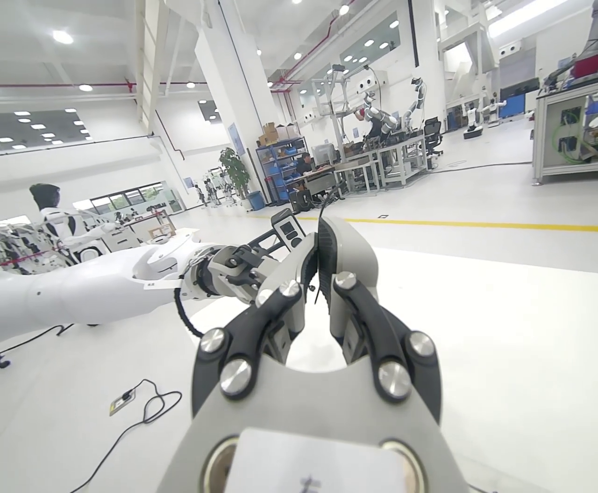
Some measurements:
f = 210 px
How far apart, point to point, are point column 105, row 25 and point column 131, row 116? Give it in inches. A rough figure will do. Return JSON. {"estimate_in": 100}
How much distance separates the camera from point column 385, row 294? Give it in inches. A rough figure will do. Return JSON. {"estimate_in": 20}
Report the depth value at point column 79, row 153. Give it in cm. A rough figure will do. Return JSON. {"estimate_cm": 545}
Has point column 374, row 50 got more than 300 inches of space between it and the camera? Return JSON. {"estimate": false}
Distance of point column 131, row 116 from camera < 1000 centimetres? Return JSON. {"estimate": true}
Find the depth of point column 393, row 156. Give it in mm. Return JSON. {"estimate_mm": 3811}
